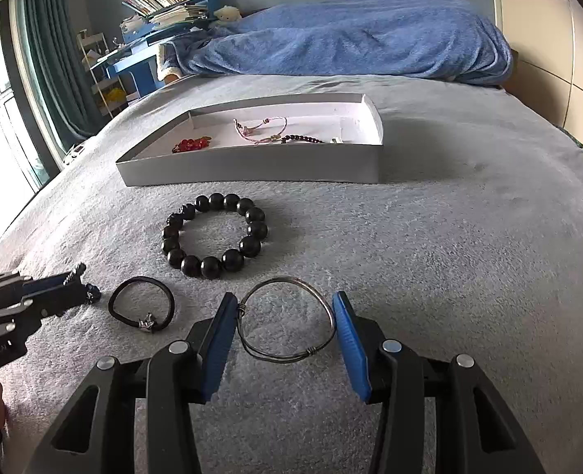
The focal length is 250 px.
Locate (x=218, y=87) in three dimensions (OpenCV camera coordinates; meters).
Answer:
(-0.225, -0.474, 0.673)

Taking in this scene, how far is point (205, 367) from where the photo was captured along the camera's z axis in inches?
2.76

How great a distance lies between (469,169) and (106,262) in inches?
14.51

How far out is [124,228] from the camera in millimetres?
208

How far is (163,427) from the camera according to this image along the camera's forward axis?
1.65 inches

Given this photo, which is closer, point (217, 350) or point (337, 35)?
point (217, 350)

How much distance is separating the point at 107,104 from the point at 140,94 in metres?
0.412

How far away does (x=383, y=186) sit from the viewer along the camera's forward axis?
203mm

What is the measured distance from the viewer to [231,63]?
30.83 inches

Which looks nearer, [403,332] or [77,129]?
[403,332]

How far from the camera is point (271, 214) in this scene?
0.193 meters

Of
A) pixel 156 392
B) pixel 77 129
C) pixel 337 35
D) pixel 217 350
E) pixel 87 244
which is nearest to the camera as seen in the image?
pixel 156 392

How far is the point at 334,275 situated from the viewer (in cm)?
14.8

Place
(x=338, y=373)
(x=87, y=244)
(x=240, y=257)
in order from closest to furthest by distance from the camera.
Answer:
(x=338, y=373), (x=240, y=257), (x=87, y=244)

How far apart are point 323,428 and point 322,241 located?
11.5 centimetres

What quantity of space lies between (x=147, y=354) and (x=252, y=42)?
1.034m

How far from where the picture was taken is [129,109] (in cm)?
57.9

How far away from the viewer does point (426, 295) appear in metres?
0.129

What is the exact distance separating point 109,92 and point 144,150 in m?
2.085

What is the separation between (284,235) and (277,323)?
2.61 inches

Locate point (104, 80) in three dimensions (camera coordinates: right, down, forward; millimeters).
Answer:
(-1546, -1314, 1355)

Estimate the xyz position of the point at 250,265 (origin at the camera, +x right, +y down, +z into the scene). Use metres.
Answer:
(-0.026, 0.019, 0.161)

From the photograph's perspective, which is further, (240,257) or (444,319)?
(240,257)
